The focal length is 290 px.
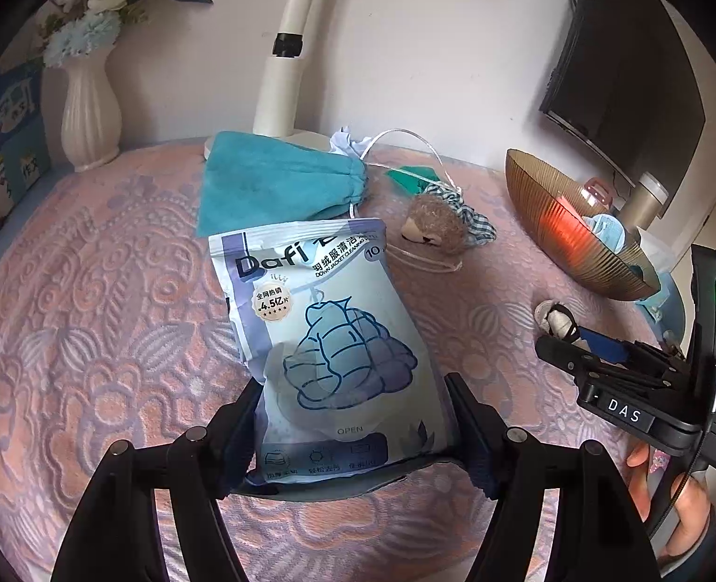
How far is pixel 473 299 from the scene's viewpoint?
19.8 centimetres

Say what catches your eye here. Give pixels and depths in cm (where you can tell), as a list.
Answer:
- blue checked scrunchie [470,213]: 21.0 cm
- ribbed amber glass bowl [559,250]
- brown fuzzy ball [435,218]: 20.5 cm
- teal drawstring pouch [277,182]: 18.9 cm

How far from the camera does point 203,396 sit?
112mm

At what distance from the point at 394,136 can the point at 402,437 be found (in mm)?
430

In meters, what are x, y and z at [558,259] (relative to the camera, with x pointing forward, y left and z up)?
(0.254, -0.214, 0.036)

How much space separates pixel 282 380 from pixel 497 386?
12.9 cm

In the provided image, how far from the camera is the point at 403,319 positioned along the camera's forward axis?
10.6 cm

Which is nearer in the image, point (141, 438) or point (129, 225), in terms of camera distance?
point (141, 438)

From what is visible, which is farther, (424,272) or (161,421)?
(424,272)

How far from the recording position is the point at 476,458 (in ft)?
0.233

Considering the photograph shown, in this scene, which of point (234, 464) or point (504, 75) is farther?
point (504, 75)

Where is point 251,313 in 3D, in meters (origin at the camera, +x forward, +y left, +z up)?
(0.106, 0.041, -0.009)

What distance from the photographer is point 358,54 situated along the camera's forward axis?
11.27 inches

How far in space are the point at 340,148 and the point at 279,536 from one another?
25.4 centimetres

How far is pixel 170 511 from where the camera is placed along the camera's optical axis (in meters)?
0.072

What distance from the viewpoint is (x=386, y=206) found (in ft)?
0.837

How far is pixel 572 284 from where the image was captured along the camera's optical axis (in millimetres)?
257

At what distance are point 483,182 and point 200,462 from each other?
44.3 cm
